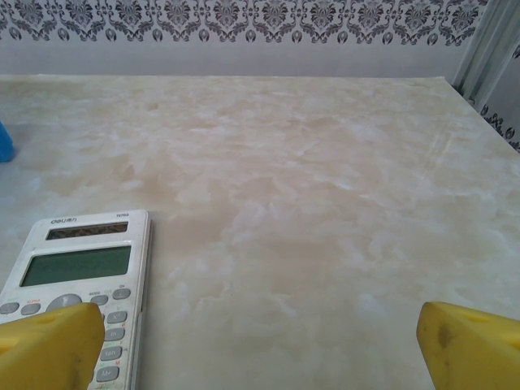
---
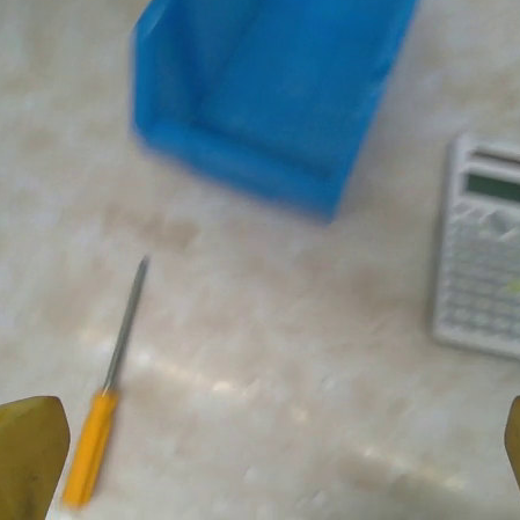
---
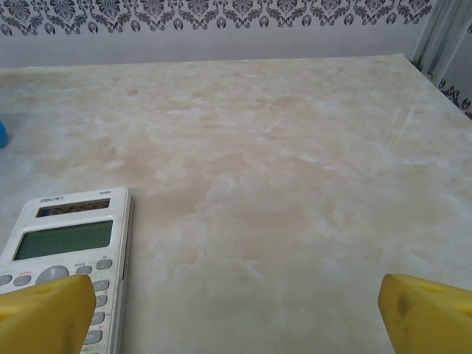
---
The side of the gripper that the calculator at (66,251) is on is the left.
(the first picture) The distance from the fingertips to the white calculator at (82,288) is 5 inches.
